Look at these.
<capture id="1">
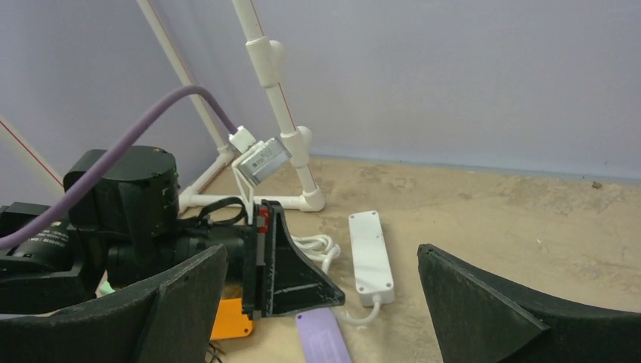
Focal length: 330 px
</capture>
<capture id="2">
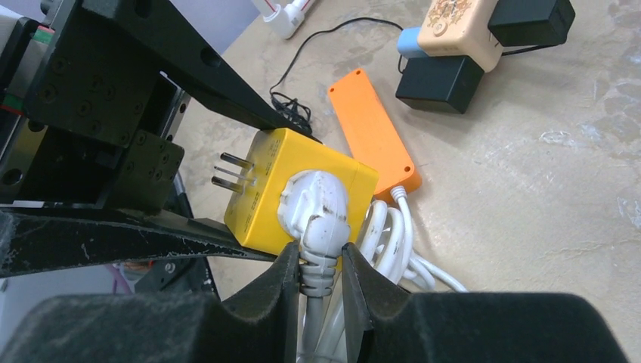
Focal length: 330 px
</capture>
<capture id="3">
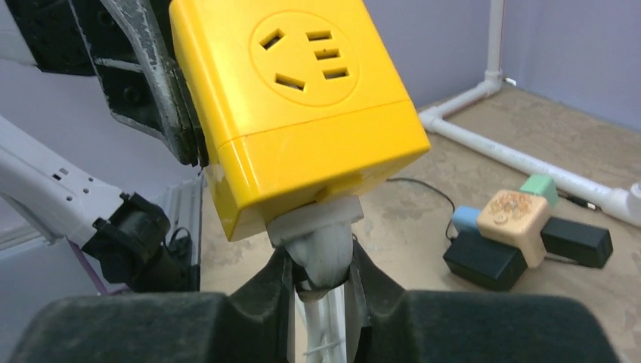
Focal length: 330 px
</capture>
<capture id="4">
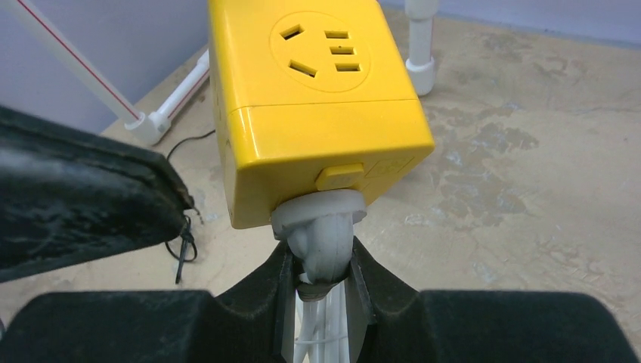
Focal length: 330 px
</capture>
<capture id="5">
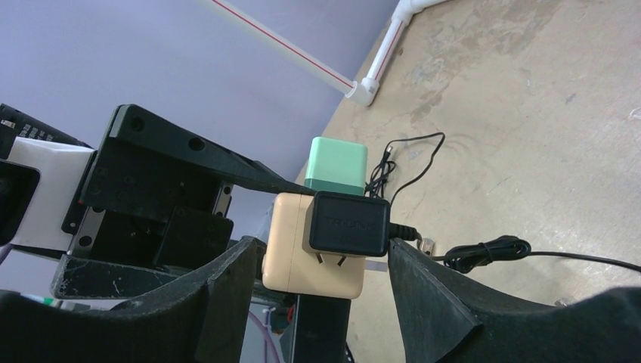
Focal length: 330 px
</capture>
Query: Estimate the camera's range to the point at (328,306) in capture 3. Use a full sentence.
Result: The estimated depth of the point at (328,306) in capture 3 from the camera is 11.7 centimeters.
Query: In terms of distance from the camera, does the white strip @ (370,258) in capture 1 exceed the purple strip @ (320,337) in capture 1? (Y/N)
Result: Y.
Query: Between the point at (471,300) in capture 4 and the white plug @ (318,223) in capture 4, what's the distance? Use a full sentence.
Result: Between the point at (471,300) in capture 4 and the white plug @ (318,223) in capture 4, the distance is 7.4 centimeters.
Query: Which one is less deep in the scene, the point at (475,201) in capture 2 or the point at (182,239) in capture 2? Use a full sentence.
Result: From the camera's viewpoint, the closer of the point at (475,201) in capture 2 and the point at (182,239) in capture 2 is the point at (182,239) in capture 2.
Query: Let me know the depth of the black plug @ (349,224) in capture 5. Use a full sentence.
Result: Measured from the camera, the black plug @ (349,224) in capture 5 is 14.8 centimeters away.
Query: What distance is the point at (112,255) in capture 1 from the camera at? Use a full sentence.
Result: The depth of the point at (112,255) in capture 1 is 25.0 centimeters.
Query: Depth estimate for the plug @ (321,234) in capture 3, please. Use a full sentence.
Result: The plug @ (321,234) in capture 3 is at a depth of 10.3 centimeters.
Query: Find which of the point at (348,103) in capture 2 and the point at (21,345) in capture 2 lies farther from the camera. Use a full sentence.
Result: From the camera's viewpoint, the farther of the point at (348,103) in capture 2 and the point at (21,345) in capture 2 is the point at (348,103) in capture 2.
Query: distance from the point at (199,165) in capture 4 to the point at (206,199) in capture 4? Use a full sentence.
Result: The segment joining the point at (199,165) in capture 4 and the point at (206,199) in capture 4 has a length of 6.5 centimeters.
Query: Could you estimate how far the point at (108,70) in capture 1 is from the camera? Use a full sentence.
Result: The point at (108,70) in capture 1 appears at a camera distance of 73.5 centimeters.
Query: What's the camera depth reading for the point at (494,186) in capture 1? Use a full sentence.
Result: The point at (494,186) in capture 1 appears at a camera distance of 55.7 centimeters.
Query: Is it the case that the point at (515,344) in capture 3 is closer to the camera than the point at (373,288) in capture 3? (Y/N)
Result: Y.
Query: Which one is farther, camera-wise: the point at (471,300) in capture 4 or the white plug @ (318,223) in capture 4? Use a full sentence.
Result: Of the point at (471,300) in capture 4 and the white plug @ (318,223) in capture 4, the one with the larger depth is the white plug @ (318,223) in capture 4.
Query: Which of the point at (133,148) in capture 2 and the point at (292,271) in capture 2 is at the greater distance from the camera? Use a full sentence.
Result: Between the point at (133,148) in capture 2 and the point at (292,271) in capture 2, the greater distance from the camera belongs to the point at (133,148) in capture 2.
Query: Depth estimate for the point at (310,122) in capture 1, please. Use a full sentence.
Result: The camera sees the point at (310,122) in capture 1 at a depth of 79.9 centimeters.
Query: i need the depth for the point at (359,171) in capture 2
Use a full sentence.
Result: The distance between the lens and the point at (359,171) in capture 2 is 17.5 centimeters.
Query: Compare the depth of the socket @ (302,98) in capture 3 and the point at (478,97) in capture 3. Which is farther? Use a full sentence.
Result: Out of the socket @ (302,98) in capture 3 and the point at (478,97) in capture 3, the one further from the camera is the point at (478,97) in capture 3.
